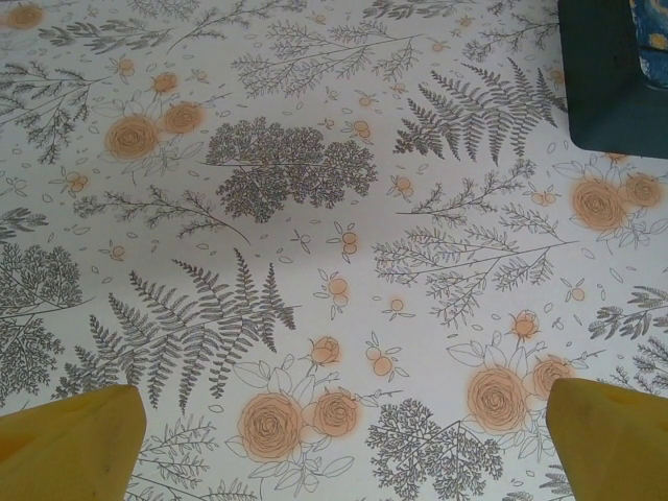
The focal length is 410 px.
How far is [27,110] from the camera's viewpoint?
0.319 m

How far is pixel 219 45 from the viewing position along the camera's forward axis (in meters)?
0.347

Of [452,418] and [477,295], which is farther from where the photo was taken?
[477,295]

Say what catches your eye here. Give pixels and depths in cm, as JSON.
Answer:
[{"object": "box", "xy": [611, 89], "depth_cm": 28.5}]

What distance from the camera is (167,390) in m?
0.258

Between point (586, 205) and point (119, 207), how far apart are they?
13.93 inches

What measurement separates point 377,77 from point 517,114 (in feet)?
0.398

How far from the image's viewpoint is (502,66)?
13.93 inches

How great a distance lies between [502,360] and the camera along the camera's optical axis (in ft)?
0.896

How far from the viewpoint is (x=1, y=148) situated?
307mm

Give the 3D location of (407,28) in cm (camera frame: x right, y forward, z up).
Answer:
(6.3, 36.2, 20.0)

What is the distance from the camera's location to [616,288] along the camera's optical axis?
0.293 m

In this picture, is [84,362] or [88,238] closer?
[84,362]

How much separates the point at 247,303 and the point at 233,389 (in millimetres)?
57

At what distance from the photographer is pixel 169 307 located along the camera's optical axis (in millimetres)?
275

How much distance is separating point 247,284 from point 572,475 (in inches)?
8.97

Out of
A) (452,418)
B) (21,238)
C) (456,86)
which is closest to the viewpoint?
(452,418)

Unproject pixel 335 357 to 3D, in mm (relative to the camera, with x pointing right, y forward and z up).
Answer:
(-1, 269, -70)
